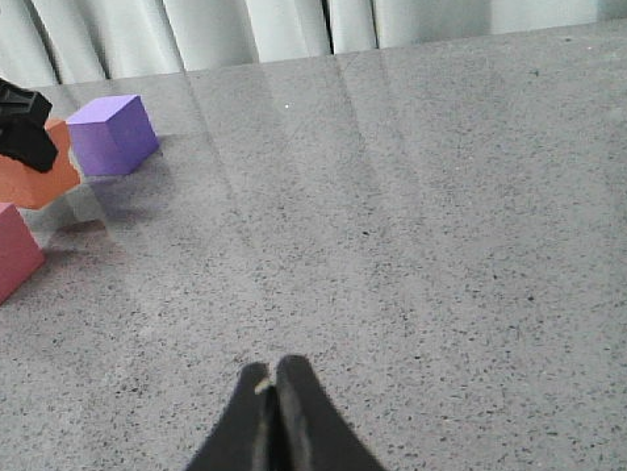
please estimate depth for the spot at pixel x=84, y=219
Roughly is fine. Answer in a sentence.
From the lens, the spot at pixel x=84, y=219 is about 567 millimetres away.
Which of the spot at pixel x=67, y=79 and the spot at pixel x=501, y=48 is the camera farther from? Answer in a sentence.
In this photo, of the spot at pixel x=67, y=79 and the spot at pixel x=501, y=48, the more distant one is the spot at pixel x=67, y=79.
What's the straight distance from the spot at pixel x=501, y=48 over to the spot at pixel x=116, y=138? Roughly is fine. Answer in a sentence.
Taking depth into account, the spot at pixel x=501, y=48 and the spot at pixel x=116, y=138 are 392 millimetres apart.
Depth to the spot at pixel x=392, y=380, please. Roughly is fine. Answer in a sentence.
The camera is separated from the spot at pixel x=392, y=380 by 340 millimetres.
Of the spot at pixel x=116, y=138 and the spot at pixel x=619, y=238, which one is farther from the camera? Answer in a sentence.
From the camera's viewpoint, the farther of the spot at pixel x=619, y=238 and the spot at pixel x=116, y=138 is the spot at pixel x=116, y=138.
